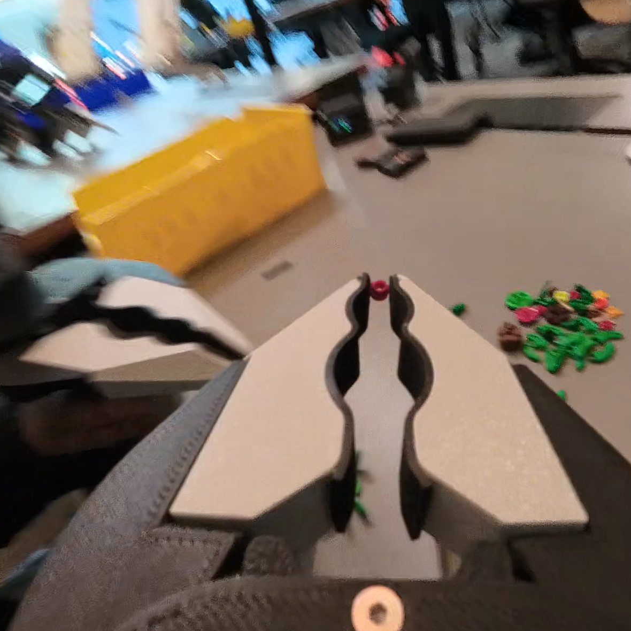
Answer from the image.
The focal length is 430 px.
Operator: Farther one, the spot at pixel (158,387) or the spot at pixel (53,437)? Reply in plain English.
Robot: The spot at pixel (53,437) is further away.
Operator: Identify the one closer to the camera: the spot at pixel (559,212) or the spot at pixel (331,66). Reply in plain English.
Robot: The spot at pixel (559,212) is closer.
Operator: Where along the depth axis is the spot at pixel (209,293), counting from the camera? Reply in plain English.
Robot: Close to 48.6 centimetres.
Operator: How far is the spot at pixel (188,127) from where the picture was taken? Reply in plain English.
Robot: Estimated at 100.3 centimetres.
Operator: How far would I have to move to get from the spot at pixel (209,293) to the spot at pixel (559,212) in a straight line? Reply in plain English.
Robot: approx 35.9 centimetres
